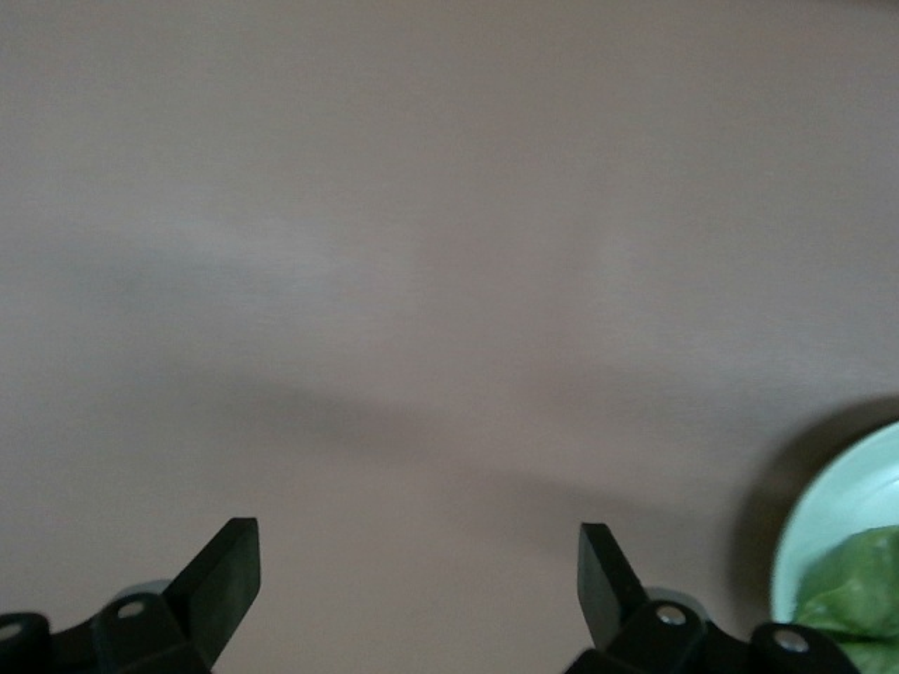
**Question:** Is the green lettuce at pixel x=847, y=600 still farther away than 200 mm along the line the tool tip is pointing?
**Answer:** no

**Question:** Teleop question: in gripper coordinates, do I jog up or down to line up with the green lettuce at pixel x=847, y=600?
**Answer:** down

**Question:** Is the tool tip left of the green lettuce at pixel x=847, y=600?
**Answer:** yes

